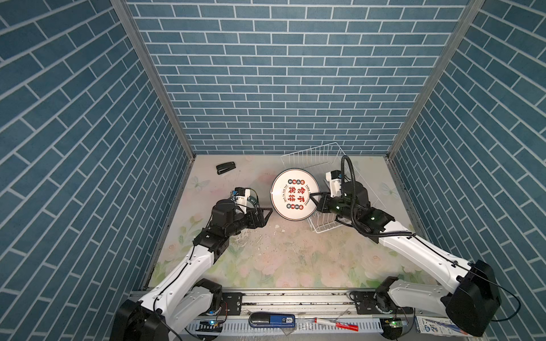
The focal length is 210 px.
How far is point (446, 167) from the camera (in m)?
0.85
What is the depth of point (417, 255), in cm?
47.5
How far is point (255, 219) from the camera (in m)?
0.71
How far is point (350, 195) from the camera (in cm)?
59.4
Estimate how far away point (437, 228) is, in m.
0.91
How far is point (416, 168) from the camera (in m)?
1.05
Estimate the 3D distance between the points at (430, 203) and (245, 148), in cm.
97.9
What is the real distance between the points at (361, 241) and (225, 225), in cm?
60.6
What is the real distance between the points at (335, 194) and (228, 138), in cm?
73.0
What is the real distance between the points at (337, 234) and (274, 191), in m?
0.36
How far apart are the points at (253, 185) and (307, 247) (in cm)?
42.1
